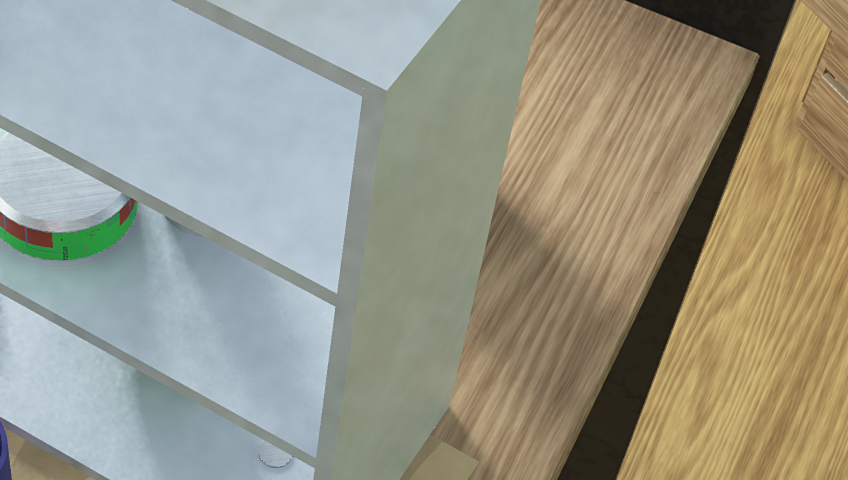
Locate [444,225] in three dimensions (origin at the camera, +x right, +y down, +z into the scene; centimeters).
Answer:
(1.1, -0.7, 98.0)

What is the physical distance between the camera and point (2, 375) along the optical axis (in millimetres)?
1197

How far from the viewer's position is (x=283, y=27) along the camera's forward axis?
790 millimetres

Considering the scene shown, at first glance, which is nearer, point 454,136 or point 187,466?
point 454,136

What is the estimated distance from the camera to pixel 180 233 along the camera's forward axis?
1093 millimetres

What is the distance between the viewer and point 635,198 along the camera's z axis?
135.7 cm

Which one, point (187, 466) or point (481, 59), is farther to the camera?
point (187, 466)

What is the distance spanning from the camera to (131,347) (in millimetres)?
1042

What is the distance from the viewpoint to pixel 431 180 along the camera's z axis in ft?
2.99

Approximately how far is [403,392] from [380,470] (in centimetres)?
6.9

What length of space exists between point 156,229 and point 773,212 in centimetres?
137.7

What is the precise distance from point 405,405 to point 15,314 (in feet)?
0.93

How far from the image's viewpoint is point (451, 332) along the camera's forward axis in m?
1.13

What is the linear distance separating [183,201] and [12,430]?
330 millimetres

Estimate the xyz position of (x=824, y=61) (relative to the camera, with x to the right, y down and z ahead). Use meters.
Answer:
(0.489, -0.218, 2.332)

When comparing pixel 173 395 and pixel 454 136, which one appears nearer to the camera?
pixel 454 136

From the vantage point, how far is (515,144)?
1.38 meters
